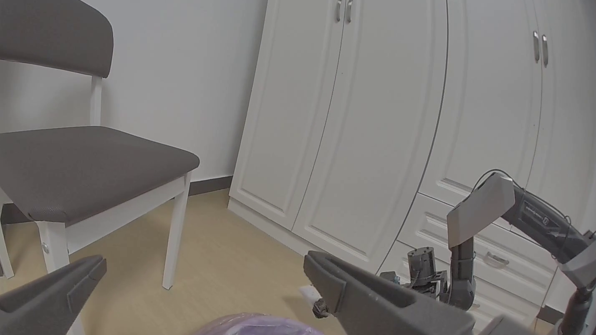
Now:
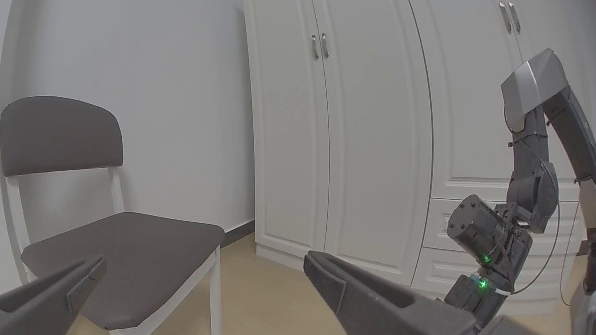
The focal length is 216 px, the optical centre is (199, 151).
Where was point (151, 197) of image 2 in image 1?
[132, 123]
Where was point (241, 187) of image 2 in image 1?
[227, 139]
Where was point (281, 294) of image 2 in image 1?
[243, 251]
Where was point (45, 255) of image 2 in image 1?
[0, 143]
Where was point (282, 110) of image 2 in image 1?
[288, 66]
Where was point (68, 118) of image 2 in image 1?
[59, 11]
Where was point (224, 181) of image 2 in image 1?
[211, 127]
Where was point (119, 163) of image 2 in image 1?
[105, 74]
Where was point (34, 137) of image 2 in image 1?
[18, 21]
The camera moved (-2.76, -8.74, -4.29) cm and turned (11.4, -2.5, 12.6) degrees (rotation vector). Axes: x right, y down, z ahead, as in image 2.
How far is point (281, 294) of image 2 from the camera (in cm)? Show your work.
Match in image 1: (243, 251)
Lens distortion: too large to triangulate
Estimated depth ≈ 78.8 cm
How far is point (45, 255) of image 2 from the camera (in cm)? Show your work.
Match in image 1: (0, 143)
Lens distortion: too large to triangulate
Estimated depth ≈ 36.5 cm
